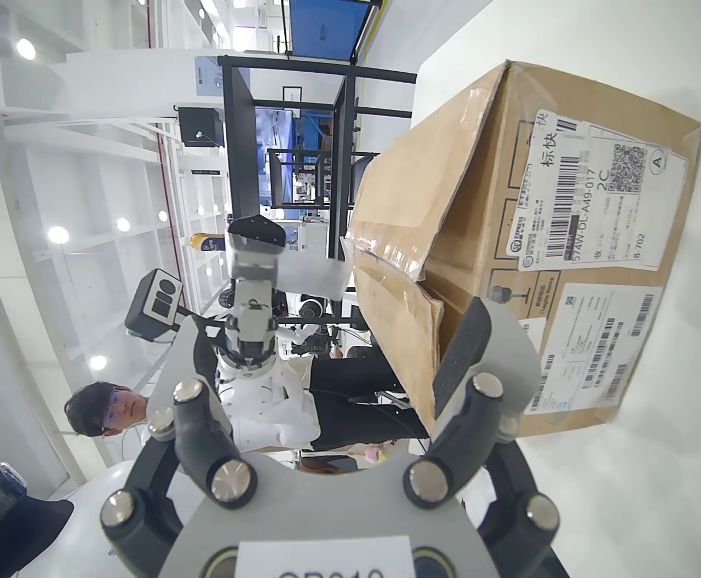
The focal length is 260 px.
### Does the spot at [545, 54] sit beyond the 500 millimeters mark from the camera? (yes/no)
no

### Does the spot at [98, 426] sit beyond the 1900 millimeters mark from the camera? (yes/no)
no

### Does the spot at [443, 465] sit beyond the 100 millimeters mark from the camera? (yes/no)
no

### Does the spot at [611, 460] sit beyond the 400 millimeters mark from the camera? (yes/no)
no

